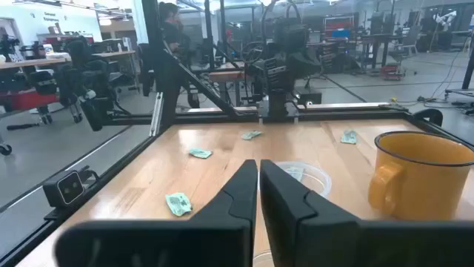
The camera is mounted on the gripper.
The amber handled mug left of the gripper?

no

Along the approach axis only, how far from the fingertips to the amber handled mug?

165 mm

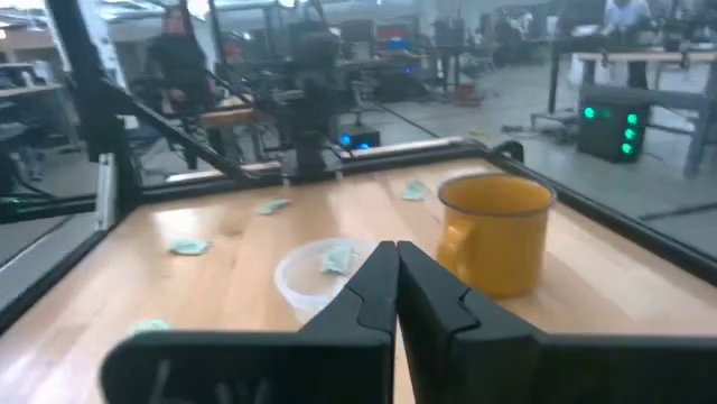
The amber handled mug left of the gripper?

no

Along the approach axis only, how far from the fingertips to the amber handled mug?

201 mm

